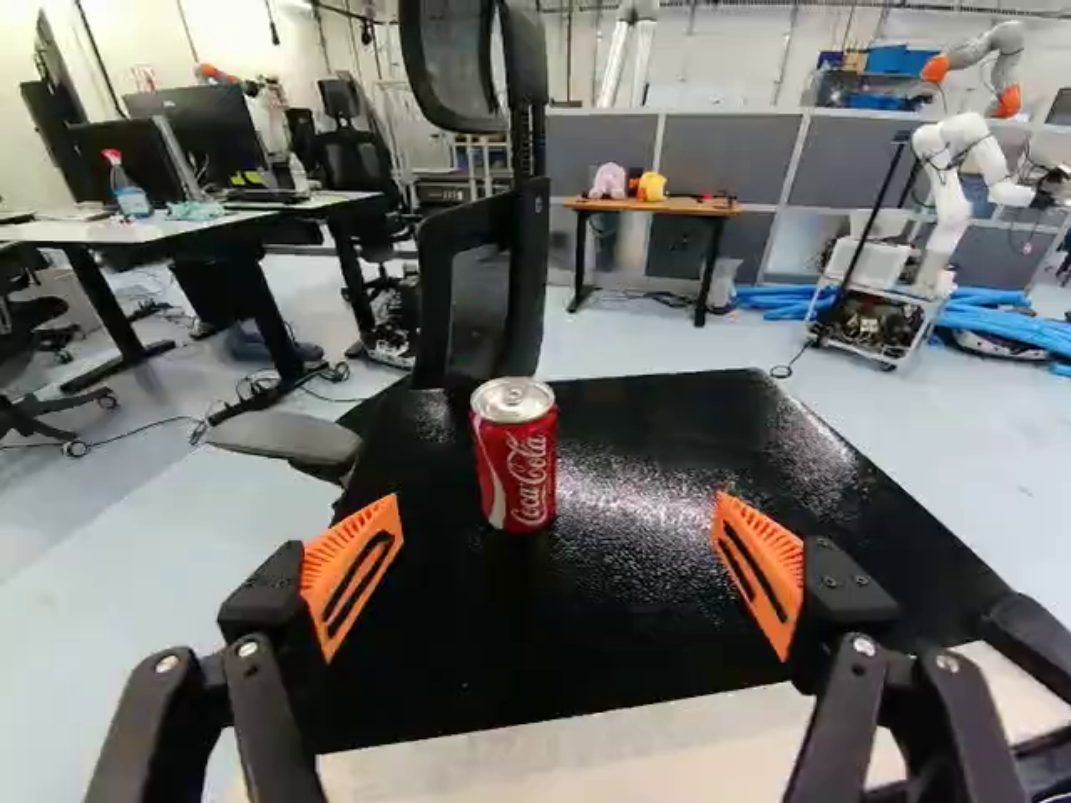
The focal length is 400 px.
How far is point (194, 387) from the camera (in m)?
1.99
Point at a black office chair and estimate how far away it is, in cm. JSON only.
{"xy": [481, 285], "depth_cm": 59.4}
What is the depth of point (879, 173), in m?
2.35
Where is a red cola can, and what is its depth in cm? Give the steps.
Pixel: (516, 457)
Edge pixels: (476, 455), (554, 455)
Apparent span = 554 - 476 = 78 px
Actual span ≈ 5.6 cm
Distance = focal length * actual span / apparent span = 400 * 5.6 / 78 = 28.7 cm
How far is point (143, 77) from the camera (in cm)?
449.3
